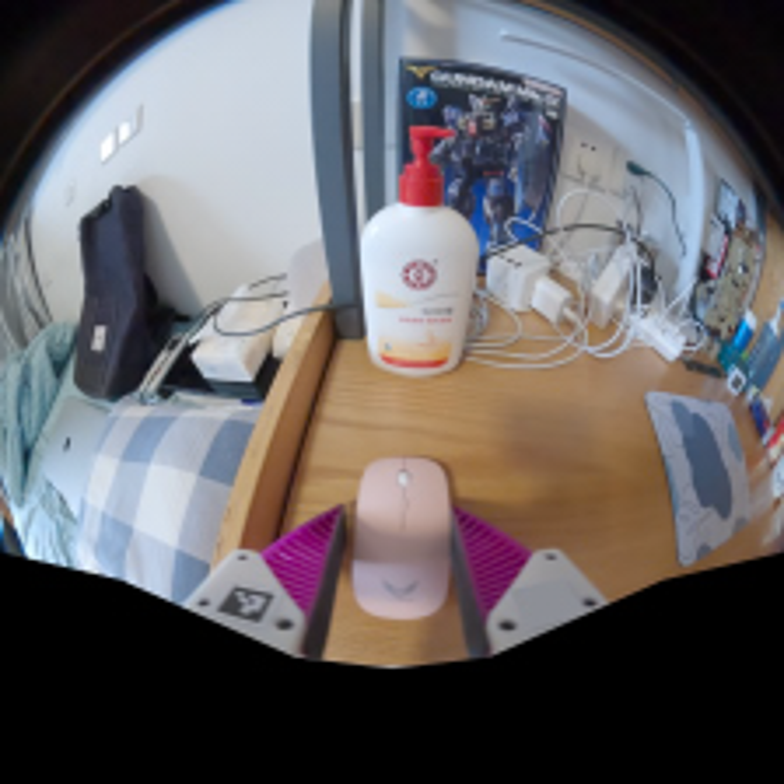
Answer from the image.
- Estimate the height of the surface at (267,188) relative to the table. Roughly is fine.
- 5 inches
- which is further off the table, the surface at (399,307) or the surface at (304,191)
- The surface at (304,191)
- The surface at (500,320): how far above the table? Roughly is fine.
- 0 inches
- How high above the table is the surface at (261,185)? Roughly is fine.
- 5 inches
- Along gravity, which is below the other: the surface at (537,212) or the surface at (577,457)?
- The surface at (577,457)
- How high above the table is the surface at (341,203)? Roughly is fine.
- 6 inches
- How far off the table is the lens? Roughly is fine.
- 9 inches
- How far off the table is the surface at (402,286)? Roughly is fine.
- 4 inches
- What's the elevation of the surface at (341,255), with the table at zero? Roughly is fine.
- 4 inches
